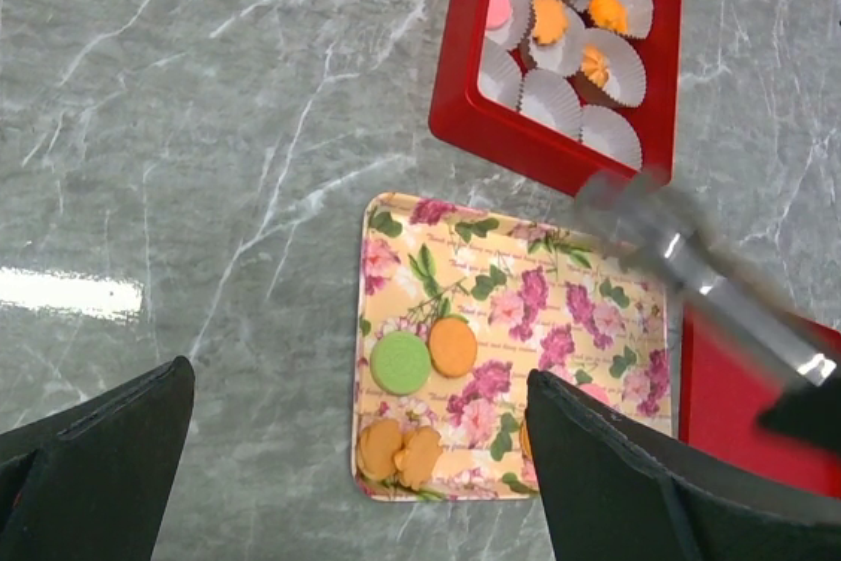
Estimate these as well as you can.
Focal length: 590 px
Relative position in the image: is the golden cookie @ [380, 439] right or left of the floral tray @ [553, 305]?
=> left
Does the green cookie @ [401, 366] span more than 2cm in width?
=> yes
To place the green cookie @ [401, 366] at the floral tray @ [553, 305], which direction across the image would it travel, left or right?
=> right
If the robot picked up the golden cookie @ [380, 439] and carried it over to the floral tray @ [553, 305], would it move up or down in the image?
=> up
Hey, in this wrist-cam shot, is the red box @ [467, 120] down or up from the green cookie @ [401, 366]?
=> up
